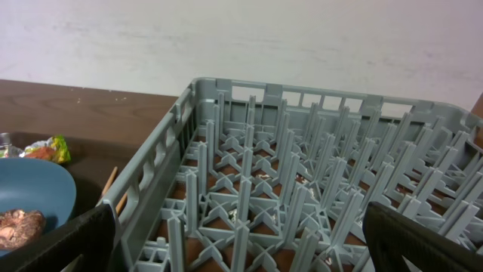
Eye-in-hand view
1. What lateral correction lines the TCP up with the blue plate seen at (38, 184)?
1) left 23.9 cm
2) right 23.9 cm
1
2. How far away along the pointing direction is the blue plate from the gripper fingertips?
1) 8.4 cm
2) 16.3 cm
2
